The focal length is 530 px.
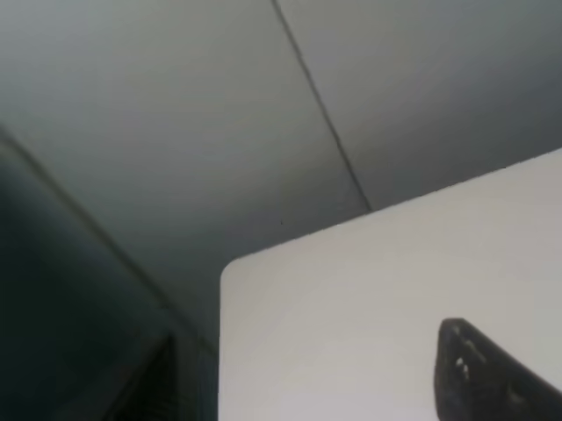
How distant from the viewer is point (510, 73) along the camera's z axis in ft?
2.136

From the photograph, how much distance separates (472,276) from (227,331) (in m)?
0.253

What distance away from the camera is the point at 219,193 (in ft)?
2.527

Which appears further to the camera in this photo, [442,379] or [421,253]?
[421,253]

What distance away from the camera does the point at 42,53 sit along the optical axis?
604 mm

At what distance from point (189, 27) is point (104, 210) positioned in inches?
12.71

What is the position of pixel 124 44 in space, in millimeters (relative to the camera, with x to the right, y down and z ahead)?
(-181, -191, 602)

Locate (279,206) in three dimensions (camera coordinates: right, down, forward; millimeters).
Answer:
(-10, -11, 790)

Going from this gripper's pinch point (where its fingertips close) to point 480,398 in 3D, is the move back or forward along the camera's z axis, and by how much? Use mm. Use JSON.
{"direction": "back", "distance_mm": 25}

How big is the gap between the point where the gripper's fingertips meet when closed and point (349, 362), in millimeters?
362

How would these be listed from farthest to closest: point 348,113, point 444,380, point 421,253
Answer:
point 348,113, point 421,253, point 444,380

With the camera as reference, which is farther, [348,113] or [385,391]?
[348,113]

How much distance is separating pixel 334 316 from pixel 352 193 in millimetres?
293

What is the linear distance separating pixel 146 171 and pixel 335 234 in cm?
29.5

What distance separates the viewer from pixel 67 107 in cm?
65.9

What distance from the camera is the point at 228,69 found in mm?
634

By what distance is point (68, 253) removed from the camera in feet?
2.776

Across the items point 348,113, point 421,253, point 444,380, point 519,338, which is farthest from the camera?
point 348,113

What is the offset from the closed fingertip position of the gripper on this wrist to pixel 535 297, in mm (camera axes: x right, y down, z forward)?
(197, 37, 308)

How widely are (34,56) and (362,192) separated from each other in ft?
1.492

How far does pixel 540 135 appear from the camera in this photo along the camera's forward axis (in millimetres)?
717

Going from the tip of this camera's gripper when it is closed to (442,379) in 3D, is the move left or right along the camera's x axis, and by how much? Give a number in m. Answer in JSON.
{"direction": "right", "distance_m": 0.031}

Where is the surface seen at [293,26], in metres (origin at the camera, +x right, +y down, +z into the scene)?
(0.009, -0.210, 0.600)

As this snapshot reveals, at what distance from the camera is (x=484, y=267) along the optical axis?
0.479 m

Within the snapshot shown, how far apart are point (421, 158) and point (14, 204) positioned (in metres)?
0.573

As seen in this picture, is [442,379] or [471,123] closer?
[442,379]

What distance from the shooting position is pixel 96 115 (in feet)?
2.193
